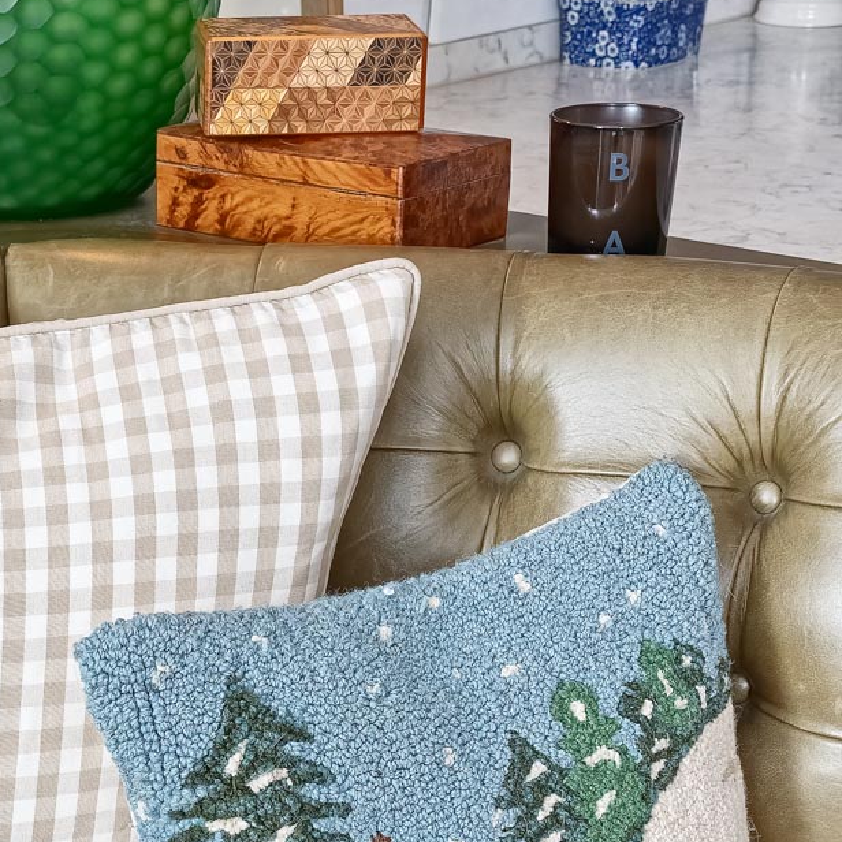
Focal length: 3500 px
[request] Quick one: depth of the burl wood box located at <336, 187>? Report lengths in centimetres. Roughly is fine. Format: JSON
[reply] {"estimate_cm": 228}
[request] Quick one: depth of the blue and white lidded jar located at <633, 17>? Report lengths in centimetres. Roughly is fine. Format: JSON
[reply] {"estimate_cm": 322}
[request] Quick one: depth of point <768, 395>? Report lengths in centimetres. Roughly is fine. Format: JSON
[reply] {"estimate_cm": 207}
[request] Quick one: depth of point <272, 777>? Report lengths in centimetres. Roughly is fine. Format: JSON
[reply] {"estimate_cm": 187}
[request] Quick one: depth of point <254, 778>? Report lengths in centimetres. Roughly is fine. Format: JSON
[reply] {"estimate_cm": 187}
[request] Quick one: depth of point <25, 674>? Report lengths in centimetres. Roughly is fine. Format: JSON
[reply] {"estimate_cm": 194}
